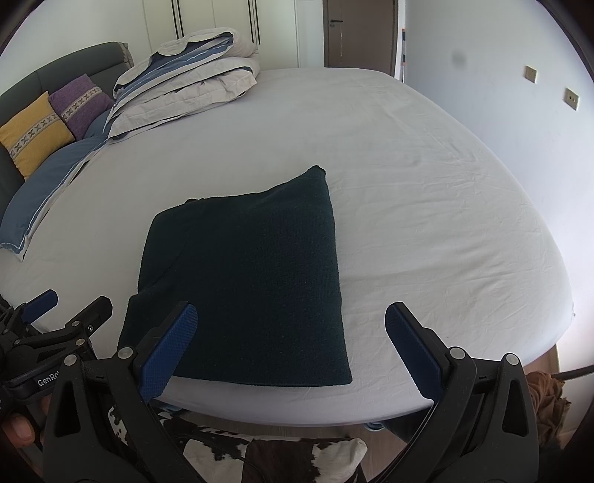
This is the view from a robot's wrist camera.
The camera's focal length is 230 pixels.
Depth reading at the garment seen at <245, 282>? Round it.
It's roughly 25 cm from the lens.
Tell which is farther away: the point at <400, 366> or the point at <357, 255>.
The point at <357, 255>.
